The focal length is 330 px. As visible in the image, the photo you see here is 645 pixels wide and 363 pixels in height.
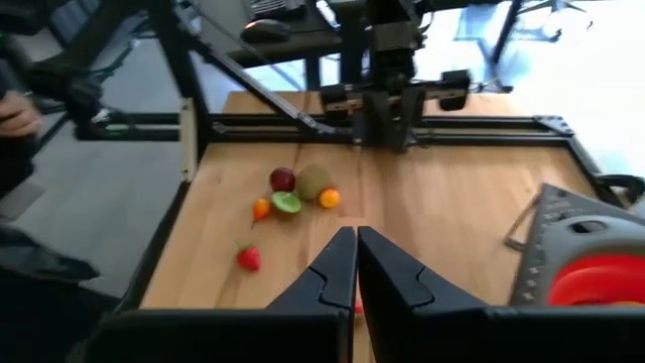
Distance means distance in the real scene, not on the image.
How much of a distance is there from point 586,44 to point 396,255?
140.66 inches

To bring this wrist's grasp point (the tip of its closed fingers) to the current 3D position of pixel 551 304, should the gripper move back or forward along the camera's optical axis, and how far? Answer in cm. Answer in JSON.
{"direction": "forward", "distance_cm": 13.3}

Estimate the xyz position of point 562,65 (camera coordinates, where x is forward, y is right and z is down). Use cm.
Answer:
(249.0, 180.3, -89.6)

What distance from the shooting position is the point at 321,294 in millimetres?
62

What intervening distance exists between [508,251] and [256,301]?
38.3cm

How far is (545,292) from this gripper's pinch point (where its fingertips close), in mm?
204

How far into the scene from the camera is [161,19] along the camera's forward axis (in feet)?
1.612

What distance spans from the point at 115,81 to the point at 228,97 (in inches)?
92.26

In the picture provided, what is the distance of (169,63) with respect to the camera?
21.48 inches

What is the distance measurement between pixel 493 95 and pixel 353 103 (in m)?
0.492

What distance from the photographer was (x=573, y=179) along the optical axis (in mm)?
589

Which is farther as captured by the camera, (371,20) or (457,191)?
(457,191)

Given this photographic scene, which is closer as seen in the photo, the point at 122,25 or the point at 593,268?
the point at 593,268

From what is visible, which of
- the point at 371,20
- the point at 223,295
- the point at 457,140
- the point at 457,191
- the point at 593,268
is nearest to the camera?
the point at 593,268

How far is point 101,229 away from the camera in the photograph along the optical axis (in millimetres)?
1568

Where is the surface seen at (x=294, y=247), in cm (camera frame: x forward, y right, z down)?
(51.1, -5.4, 10.4)

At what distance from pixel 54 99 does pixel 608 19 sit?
3.991 meters

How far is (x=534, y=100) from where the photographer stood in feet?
2.418

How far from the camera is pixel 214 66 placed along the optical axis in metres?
0.550

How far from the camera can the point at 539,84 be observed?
2297 millimetres

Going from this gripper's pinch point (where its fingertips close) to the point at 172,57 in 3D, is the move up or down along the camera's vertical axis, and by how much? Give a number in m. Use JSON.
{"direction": "up", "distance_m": 0.224}

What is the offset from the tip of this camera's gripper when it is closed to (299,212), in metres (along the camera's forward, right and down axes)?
(0.447, -0.060, 0.034)

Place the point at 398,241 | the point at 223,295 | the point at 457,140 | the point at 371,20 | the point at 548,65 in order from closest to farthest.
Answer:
the point at 371,20 < the point at 223,295 < the point at 398,241 < the point at 457,140 < the point at 548,65

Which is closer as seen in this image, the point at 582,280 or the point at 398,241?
the point at 582,280

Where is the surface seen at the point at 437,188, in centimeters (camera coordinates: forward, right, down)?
(58.6, 19.5, 1.2)

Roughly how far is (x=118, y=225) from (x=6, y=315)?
109.5 cm

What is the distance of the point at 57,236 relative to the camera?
1541 millimetres
